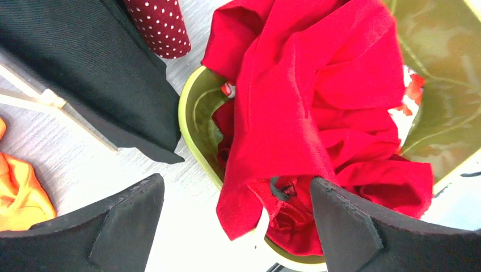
For alignment with the dark red polka-dot garment at (x=156, y=14), would you move the gripper left or right? Use a full sentence. The dark red polka-dot garment at (x=156, y=14) lies to the gripper's left.
Looking down the gripper's axis, how far ahead of the tips is the black garment at (x=72, y=39)? Use a full sentence. Only counting the approach direction, the black garment at (x=72, y=39) is forward of the fingertip plane by 4.9 cm.
Going 30 cm along the direction the fingers point: short of the dark red polka-dot garment at (x=156, y=14) still? Write 1 for yes and 0 for no. 0
am i left of the black garment at (x=72, y=39)
Write 1 for yes and 0 for no. 0
